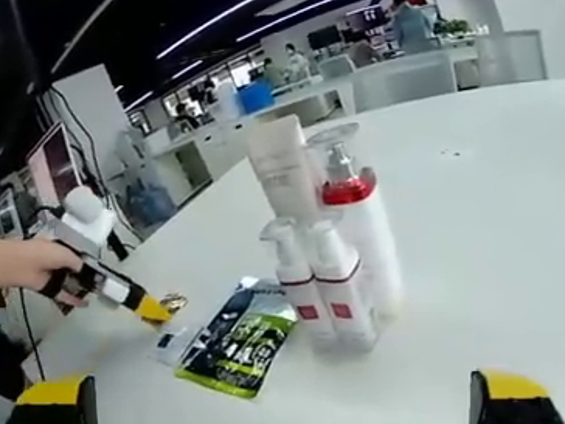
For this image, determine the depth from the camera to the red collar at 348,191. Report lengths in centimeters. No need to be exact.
23cm.
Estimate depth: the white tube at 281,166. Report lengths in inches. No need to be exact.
10in.
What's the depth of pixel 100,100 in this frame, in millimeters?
3902mm.
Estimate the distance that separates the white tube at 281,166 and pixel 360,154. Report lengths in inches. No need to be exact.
19in.
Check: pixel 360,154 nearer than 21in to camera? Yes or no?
No.
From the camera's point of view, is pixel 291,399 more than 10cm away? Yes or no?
Yes.
